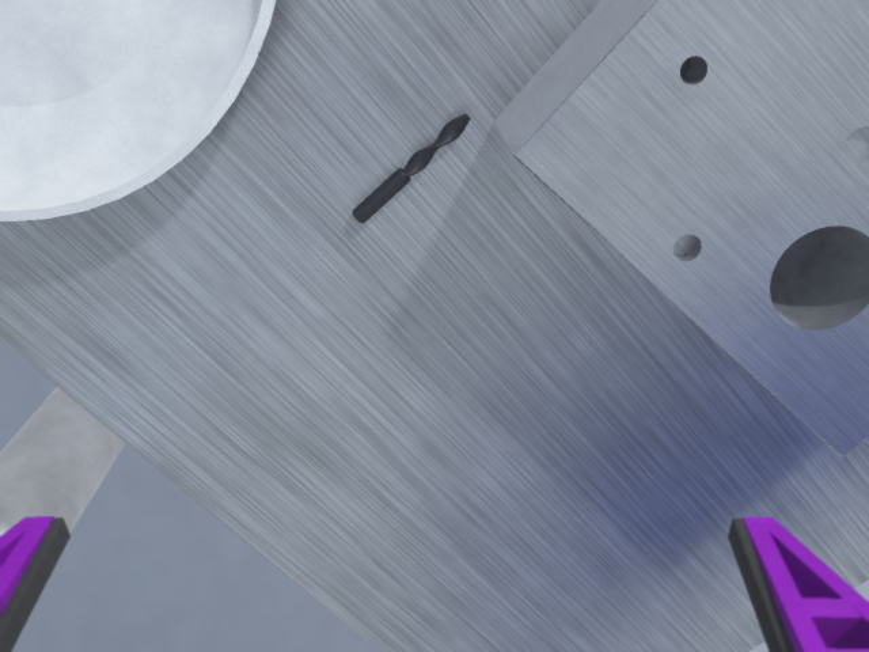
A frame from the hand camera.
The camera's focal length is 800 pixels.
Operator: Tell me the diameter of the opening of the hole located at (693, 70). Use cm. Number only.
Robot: 1.0
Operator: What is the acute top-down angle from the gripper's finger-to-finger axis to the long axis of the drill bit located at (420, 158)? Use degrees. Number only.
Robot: 41
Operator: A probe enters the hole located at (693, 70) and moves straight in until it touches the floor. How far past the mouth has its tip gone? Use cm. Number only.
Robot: 1.9
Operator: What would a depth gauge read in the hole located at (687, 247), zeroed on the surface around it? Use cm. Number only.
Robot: 0.7
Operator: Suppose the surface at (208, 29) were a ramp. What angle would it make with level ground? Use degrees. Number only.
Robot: 22
